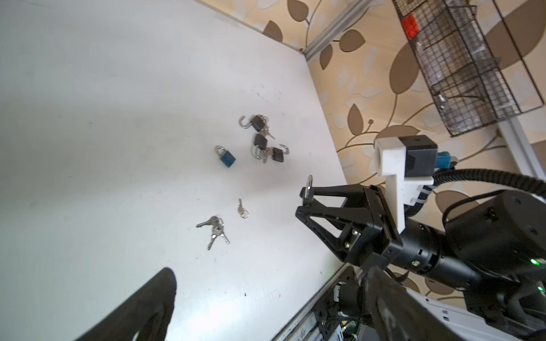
Is the surface at 496,162 farther from the camera than the surface at 117,107, or is it the other way around?
the surface at 496,162
How far into the scene is the surface at 135,270, counting from the camera?
0.249 metres
From where the camera stands, is the surface at 161,261 or the surface at 247,56 closer?
the surface at 161,261
What's the camera depth reading for the surface at 124,180?
0.269 metres
What depth does the camera see the surface at 353,175 at?
0.749 metres
What distance separates the surface at 161,261 from the surface at 247,56?
0.497 metres
Now find how far the surface at 135,270 is from the surface at 496,162.
0.800 metres
